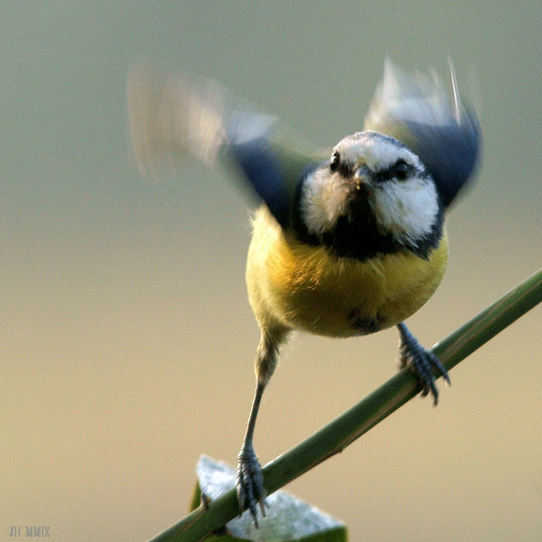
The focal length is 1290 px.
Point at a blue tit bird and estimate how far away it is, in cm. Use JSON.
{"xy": [323, 209], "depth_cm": 24.9}
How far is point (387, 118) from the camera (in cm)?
28.9
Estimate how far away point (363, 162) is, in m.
0.24
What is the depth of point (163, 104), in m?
0.24
